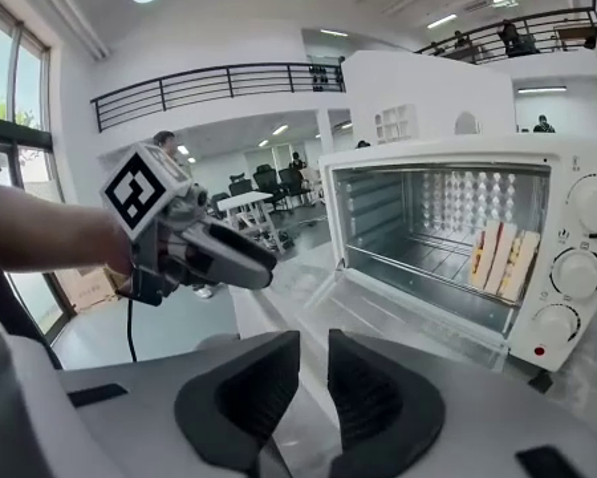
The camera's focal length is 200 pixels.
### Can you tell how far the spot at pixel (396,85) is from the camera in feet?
Looks like 10.1 ft.

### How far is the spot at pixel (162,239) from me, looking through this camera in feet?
It's 0.6 ft away.

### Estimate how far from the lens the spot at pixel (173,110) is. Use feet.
11.1 ft.

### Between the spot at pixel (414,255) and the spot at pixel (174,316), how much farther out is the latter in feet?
4.0 ft behind.

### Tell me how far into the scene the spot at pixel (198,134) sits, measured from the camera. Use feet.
The camera is 13.0 ft from the spot at pixel (198,134).

